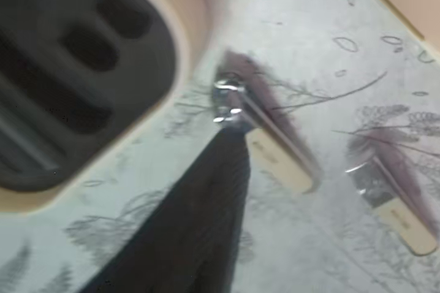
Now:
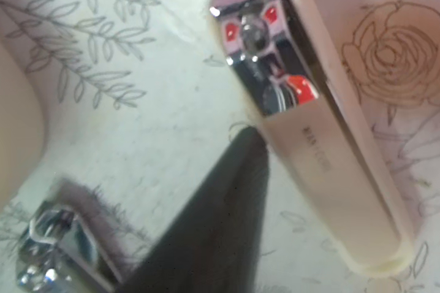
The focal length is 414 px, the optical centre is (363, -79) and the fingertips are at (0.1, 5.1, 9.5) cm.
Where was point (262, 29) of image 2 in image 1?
out of view
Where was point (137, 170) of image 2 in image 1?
[274, 29]
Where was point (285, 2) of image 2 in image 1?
out of view
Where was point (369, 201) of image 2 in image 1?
out of view
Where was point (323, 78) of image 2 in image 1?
out of view
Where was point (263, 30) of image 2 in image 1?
out of view
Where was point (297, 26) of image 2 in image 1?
out of view
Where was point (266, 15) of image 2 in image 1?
out of view
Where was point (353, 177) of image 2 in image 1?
out of view
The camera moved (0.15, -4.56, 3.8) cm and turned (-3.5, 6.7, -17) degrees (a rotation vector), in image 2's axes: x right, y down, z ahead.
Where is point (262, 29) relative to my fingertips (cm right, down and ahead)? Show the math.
In image 1: out of view, so can't triangulate
Depth by eye ≈ 8.3 cm
Right of the camera ≈ -2.0 cm
Down from the camera ≈ 2.0 cm
Offset = (right, down, depth) − fingertips = (-2.0, 2.0, 8.3) − (0.1, 5.1, 9.5) = (-2.1, -3.1, -1.2) cm
Is that point where the fingertips would close? no
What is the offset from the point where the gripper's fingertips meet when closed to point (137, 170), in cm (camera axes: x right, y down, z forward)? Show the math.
In image 1: (274, 29)
Lens distortion: small
With the camera's turn undone = (274, 29) rotated by (3.5, -6.7, 17) degrees = (199, -32)
Parallax in y = -32 − 170 = -202 px
Pixels from centre = -32 − (-79) = 47 px
Depth = (focal length × move down − pixels from centre × move ahead) ÷ parallax = (414 × (-4.56) − 47 × 3.8) ÷ (-202) = (-1887.84 − 178.6) ÷ (-202) = -2066.44 ÷ (-202) = 10.2 cm
Right of the camera ≈ -5.6 cm
Down from the camera ≈ 5.7 cm
Offset = (right, down, depth) − fingertips = (-5.6, 5.7, 10.2) − (0.1, 5.1, 9.5) = (-5.7, 0.6, 0.7) cm
Is that point where the fingertips would close? no
